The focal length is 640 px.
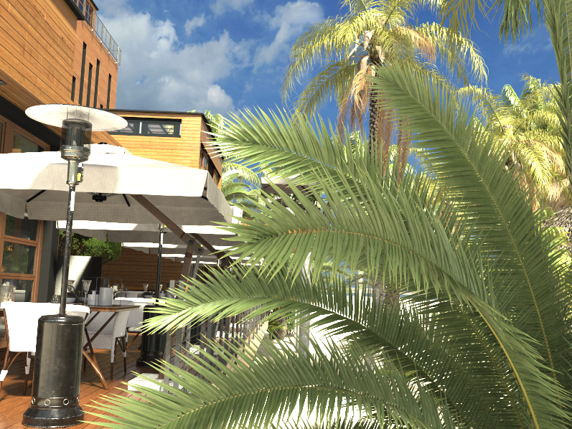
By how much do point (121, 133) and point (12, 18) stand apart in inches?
619

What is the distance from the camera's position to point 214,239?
1076cm

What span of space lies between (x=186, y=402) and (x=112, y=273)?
20.3m

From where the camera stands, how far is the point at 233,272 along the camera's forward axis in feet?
129

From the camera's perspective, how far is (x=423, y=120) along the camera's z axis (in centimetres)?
423

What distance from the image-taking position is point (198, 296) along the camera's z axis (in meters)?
4.03

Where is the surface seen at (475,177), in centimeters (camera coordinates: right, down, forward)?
(119, -23, 398)

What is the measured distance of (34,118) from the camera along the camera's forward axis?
4703 mm

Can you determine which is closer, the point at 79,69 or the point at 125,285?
the point at 125,285

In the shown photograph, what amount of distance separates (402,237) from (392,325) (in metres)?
1.44

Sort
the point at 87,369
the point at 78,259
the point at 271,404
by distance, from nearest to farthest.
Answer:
1. the point at 271,404
2. the point at 87,369
3. the point at 78,259

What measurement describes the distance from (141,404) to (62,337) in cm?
203

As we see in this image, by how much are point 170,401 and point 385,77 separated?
2831 millimetres

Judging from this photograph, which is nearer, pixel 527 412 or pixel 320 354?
pixel 320 354

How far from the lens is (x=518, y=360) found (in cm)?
282

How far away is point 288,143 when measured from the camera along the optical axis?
11.3ft

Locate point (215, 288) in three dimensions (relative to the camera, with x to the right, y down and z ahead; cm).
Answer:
(-44, 46, 402)

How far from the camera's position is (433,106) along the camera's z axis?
4.20 metres

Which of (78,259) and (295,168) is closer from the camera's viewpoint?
(295,168)

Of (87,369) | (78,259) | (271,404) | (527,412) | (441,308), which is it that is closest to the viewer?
(271,404)

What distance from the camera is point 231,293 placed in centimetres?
397

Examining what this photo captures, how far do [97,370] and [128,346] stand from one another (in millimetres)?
3441

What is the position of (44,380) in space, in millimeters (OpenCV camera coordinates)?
(-1605, 1107, 4264)
